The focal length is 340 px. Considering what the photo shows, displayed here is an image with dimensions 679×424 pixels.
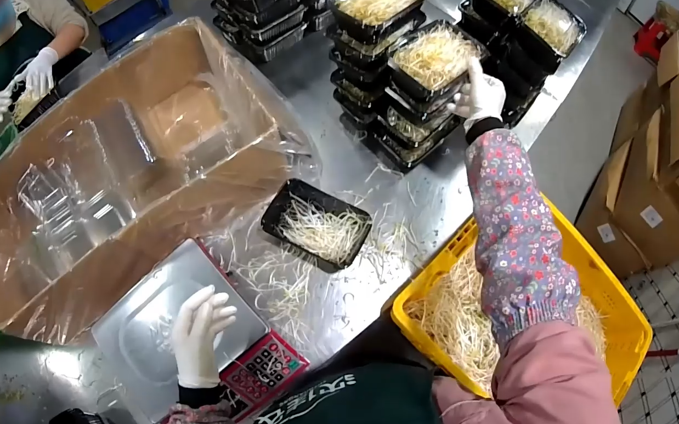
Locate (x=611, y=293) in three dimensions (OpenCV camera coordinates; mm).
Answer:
(655, 221, 602)

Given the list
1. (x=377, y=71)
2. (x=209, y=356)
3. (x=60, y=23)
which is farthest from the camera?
(x=60, y=23)

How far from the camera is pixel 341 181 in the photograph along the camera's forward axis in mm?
719

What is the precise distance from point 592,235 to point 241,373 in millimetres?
1831

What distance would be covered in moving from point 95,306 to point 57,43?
0.820m

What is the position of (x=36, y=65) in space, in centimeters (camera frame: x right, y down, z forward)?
(-82.7, -37.0, 56.9)

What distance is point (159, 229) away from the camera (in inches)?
20.64

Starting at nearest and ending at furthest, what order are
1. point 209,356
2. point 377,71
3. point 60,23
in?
point 209,356
point 377,71
point 60,23

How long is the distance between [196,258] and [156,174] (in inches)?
10.32

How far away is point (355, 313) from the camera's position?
626mm

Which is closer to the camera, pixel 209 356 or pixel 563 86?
pixel 209 356

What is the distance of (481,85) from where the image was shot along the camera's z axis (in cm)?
45.0

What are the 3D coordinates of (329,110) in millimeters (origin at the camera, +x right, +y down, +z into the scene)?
(-23, -241, 777)

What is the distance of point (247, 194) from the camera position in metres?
0.643

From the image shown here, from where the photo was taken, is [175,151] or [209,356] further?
[175,151]

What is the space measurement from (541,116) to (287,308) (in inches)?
32.03

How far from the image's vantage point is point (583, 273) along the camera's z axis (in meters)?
0.641

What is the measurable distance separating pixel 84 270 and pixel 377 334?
67.5 centimetres

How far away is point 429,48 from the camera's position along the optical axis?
0.514 meters

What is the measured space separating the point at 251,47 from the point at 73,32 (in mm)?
643

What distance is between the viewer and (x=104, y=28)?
1.713 m

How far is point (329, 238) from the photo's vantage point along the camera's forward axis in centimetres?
64.4
